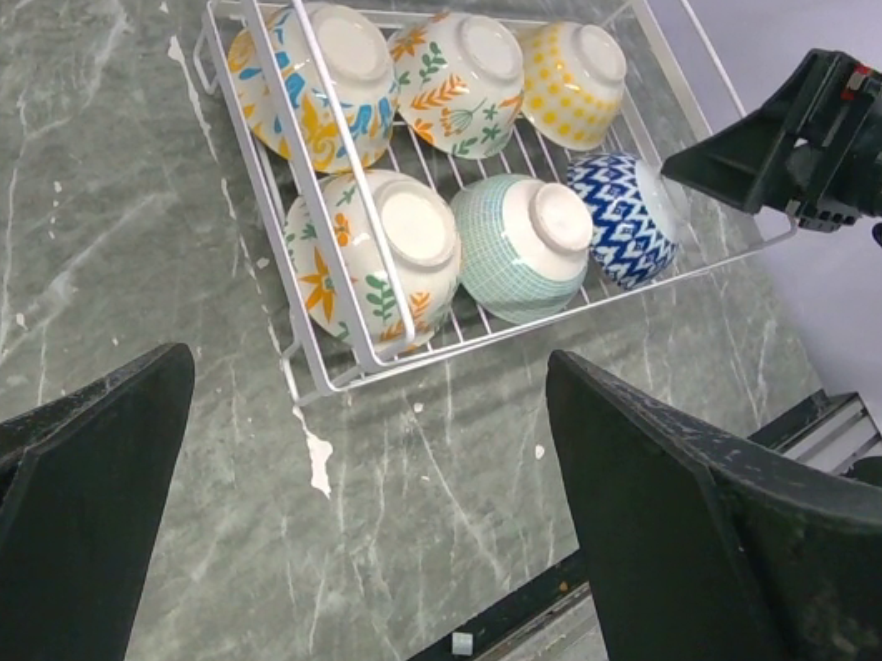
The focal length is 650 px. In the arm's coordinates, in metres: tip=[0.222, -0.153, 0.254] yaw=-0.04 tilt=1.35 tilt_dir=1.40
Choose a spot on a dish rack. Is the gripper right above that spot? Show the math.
Dish rack: at (365, 368)
Going straight down, the gripper lands at: (153, 486)
Error right in the picture ≈ 0.075 m
Error up in the picture ≈ 0.049 m
Picture right, in the arm's axes = (cos(yaw), sin(yaw)) = (cos(-0.04), sin(-0.04)) = (0.999, -0.040)
Picture up, in the arm's axes = (-sin(yaw), cos(yaw)) = (0.040, 0.999)
Move = error right * picture right + error up * picture up = 0.075 * (0.999, -0.040) + 0.049 * (0.040, 0.999) = (0.077, 0.046) m
Goal = tip + move = (0.222, -0.153) + (0.077, 0.046) = (0.299, -0.107) m
Distance to move = sqrt(0.077^2 + 0.046^2) = 0.090 m
Lined up (within 0.02 m)? 0.090 >= 0.02, so no
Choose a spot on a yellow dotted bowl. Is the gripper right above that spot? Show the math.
Yellow dotted bowl: at (576, 64)
Going straight down, the gripper lands at: (153, 486)
Error right in the picture ≈ 0.261 m
Error up in the picture ≈ 0.329 m
Picture right, in the arm's axes = (cos(yaw), sin(yaw)) = (cos(-0.04), sin(-0.04)) = (0.999, -0.040)
Picture up, in the arm's axes = (-sin(yaw), cos(yaw)) = (0.040, 0.999)
Move = error right * picture right + error up * picture up = 0.261 * (0.999, -0.040) + 0.329 * (0.040, 0.999) = (0.274, 0.318) m
Goal = tip + move = (0.222, -0.153) + (0.274, 0.318) = (0.496, 0.165) m
Distance to move = sqrt(0.274^2 + 0.318^2) = 0.420 m
Lined up (within 0.02 m)? 0.420 >= 0.02, so no
